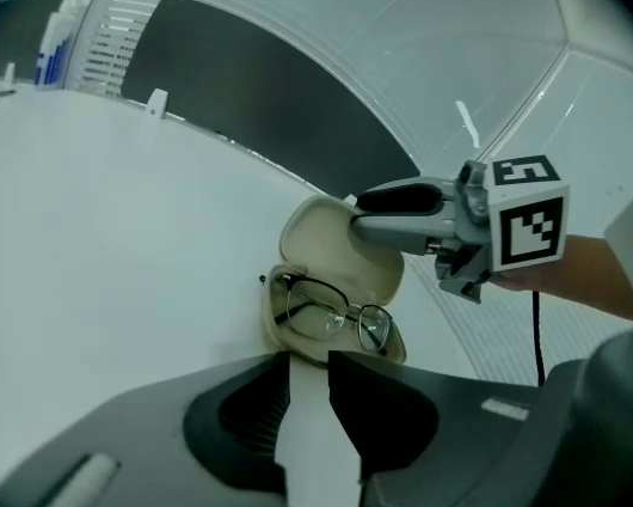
Q: How much farther into the scene does the spot at pixel (287, 140) lie than the spot at pixel (329, 199)?
(A) 22.7cm
(B) 32.4cm
(C) 65.8cm
(D) 46.2cm
A: A
Q: How much farther into the scene does the spot at pixel (342, 104) lie than the spot at pixel (213, 230)?
(A) 28.8cm
(B) 62.8cm
(C) 42.5cm
(D) 19.6cm
A: D
Q: How much farther into the scene does the spot at pixel (378, 133) lie than the dark panel near (275, 101)?
(A) 10.0cm
(B) 3.2cm
(C) 5.6cm
A: A
Q: How much farther into the scene does the spot at pixel (444, 297) lie than the spot at pixel (237, 199)?
(A) 280.8cm
(B) 65.8cm
(C) 136.0cm
(D) 31.9cm
A: D
Q: What is the distance between the spot at pixel (329, 199) and the dark panel near (275, 101), measured point to point?
(A) 34.5cm
(B) 15.9cm
A: A
